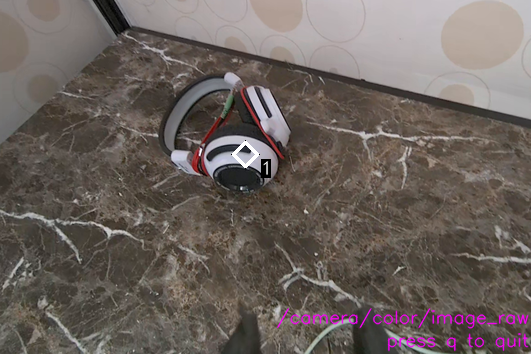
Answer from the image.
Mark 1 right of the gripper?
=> no
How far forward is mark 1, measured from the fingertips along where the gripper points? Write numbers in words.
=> two hundred seventy-six millimetres
